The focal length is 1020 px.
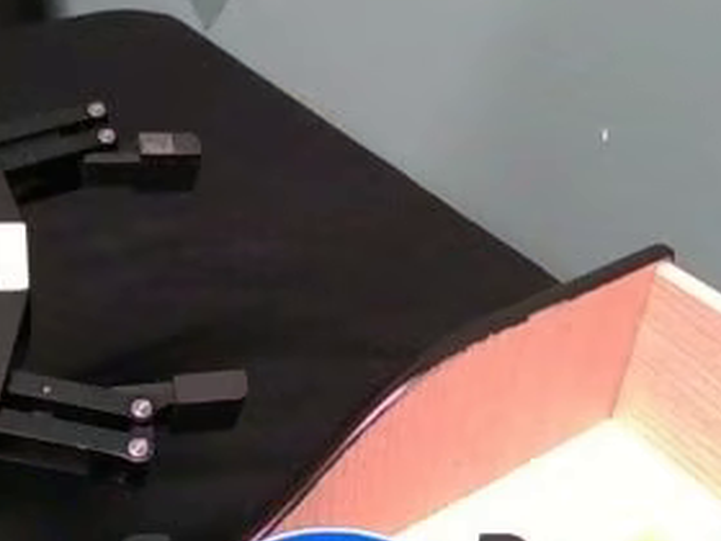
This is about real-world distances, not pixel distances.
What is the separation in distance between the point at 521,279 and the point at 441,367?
0.907 feet

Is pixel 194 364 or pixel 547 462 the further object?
pixel 194 364

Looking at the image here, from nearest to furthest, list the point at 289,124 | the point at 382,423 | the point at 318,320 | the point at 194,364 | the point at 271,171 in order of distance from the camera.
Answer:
the point at 382,423 → the point at 194,364 → the point at 318,320 → the point at 271,171 → the point at 289,124

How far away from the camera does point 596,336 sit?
266 millimetres

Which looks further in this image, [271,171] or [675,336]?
[271,171]

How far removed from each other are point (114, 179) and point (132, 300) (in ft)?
0.590

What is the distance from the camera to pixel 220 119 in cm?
60.7

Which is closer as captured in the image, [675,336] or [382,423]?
[382,423]

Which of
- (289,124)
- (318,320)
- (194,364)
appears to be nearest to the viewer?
(194,364)

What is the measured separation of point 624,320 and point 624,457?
0.132 ft

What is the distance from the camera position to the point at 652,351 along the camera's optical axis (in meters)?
0.276

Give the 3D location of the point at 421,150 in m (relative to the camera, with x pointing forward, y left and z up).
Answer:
(0.565, -0.033, 0.066)

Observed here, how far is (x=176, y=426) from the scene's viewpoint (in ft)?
0.810

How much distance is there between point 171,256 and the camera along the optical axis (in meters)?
0.490

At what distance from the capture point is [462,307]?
18.70 inches

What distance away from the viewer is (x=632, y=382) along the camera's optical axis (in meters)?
0.285

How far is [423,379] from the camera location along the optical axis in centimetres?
22.9

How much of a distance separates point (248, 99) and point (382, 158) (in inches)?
4.10

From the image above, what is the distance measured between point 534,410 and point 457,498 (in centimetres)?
3.0

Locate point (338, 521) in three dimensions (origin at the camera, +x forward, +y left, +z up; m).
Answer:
(0.235, 0.005, -0.058)

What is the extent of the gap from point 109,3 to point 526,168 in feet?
1.547

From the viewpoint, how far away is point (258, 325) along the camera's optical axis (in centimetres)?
45.0

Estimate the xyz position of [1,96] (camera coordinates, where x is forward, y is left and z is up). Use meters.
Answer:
(0.610, 0.222, 0.108)
